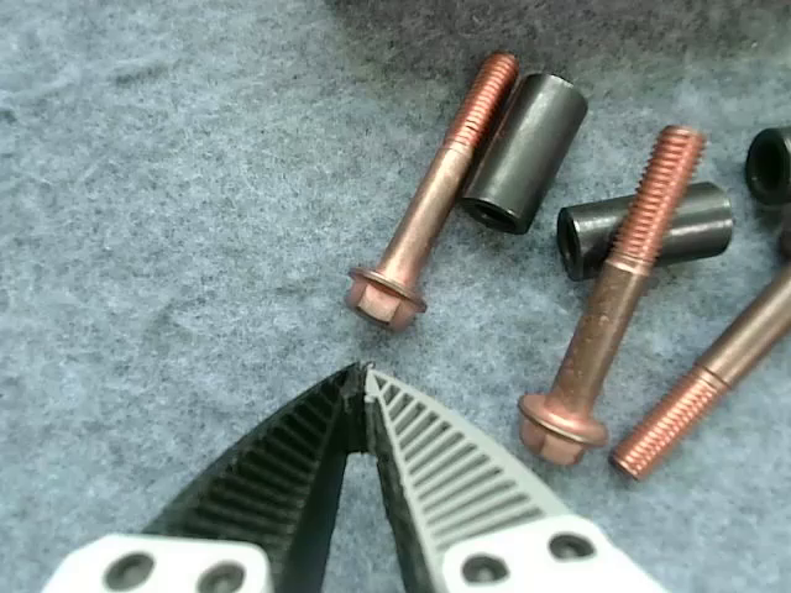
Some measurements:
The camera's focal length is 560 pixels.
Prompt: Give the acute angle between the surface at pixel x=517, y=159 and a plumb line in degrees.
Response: 83°

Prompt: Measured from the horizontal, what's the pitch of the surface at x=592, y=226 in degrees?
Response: 6°

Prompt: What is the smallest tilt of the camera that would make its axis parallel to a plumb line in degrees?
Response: 7°

